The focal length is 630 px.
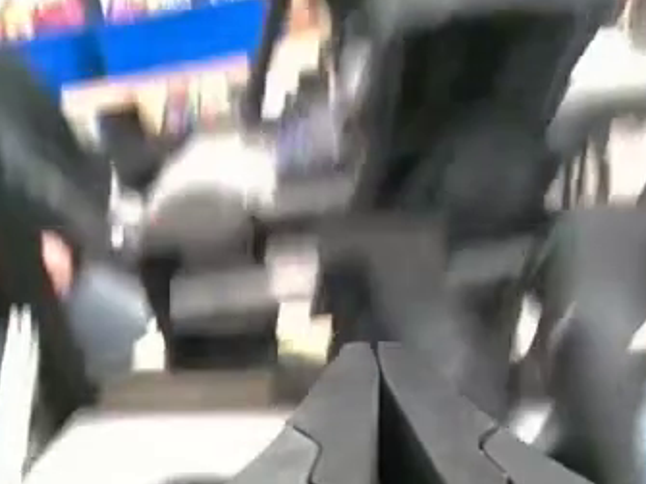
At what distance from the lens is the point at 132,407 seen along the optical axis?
0.577 metres

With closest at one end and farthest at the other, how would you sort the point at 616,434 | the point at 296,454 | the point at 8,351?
the point at 296,454
the point at 616,434
the point at 8,351

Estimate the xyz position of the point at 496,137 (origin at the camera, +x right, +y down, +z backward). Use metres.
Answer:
(0.046, -0.027, -0.166)

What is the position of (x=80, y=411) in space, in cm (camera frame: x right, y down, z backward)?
(-22.8, 16.0, -57.4)

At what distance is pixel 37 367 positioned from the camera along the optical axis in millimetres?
524

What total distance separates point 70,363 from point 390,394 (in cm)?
53.1

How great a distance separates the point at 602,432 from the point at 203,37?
2.045 m

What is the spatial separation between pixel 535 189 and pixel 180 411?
470 mm

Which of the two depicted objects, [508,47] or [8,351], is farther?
[8,351]

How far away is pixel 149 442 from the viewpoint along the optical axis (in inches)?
20.76

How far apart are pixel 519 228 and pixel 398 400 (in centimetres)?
9.0

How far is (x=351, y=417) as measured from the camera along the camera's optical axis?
75 mm

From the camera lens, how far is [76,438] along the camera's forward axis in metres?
0.549

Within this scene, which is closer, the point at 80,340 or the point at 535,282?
the point at 535,282

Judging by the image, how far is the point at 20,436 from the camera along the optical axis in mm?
488

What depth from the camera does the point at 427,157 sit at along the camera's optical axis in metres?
0.165

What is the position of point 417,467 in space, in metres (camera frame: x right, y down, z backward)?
(0.011, 0.027, -0.074)

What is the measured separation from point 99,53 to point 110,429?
68.42 inches

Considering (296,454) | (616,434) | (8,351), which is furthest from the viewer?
(8,351)

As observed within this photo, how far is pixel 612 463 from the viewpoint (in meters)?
0.119

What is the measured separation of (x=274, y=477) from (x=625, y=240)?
124 millimetres

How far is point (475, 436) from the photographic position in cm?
7.0
